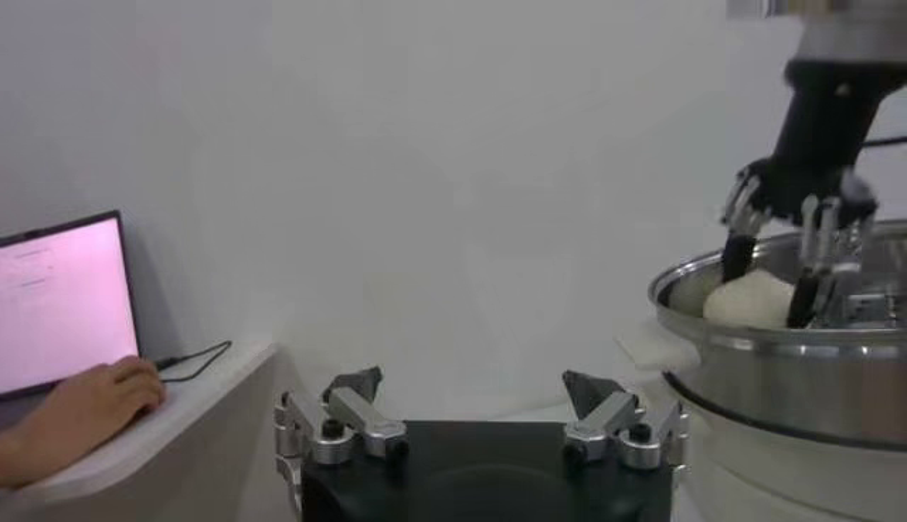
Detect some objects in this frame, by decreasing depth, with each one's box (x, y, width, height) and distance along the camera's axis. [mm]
- laptop: [0, 211, 140, 219], 706 mm
- silver metal steamer pot: [649, 220, 258, 231], 269 mm

